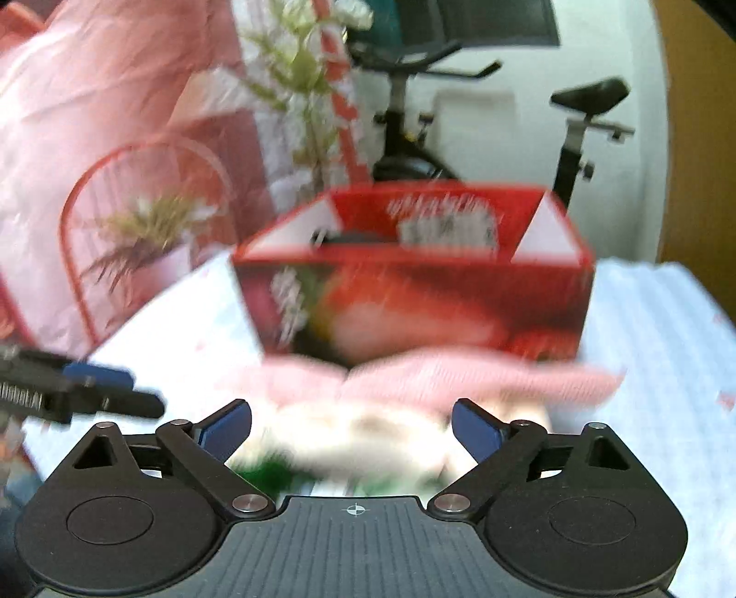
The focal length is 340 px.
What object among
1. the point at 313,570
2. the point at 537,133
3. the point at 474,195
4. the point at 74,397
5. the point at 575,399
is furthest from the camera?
the point at 537,133

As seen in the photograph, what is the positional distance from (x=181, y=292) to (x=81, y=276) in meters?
0.22

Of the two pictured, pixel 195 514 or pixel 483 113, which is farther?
pixel 483 113

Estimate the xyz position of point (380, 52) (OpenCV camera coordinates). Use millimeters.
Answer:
(95, -959, 943)

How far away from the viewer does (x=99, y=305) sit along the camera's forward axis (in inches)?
21.35

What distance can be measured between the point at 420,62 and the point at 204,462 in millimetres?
915

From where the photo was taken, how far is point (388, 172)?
1103 millimetres

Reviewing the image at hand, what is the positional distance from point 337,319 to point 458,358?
0.11m

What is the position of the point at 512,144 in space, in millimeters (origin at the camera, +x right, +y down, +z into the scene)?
(580, -648, 1037)

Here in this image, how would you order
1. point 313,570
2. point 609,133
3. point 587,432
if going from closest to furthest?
point 313,570 → point 587,432 → point 609,133

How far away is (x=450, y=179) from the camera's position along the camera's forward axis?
101.6 centimetres

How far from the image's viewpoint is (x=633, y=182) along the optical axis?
80.8 cm

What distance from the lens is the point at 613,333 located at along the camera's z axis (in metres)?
0.30

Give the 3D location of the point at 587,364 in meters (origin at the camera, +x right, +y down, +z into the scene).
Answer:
(0.226, 0.041, 0.274)

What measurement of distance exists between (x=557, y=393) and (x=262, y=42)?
933 millimetres

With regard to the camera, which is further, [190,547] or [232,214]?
[232,214]

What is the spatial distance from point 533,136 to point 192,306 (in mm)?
1194

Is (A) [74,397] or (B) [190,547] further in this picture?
(A) [74,397]

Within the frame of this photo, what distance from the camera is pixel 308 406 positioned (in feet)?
0.79

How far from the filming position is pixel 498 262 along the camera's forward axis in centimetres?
21.1

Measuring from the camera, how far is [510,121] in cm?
99.3

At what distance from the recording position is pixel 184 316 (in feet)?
1.62

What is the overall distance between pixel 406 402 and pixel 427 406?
0.01 metres
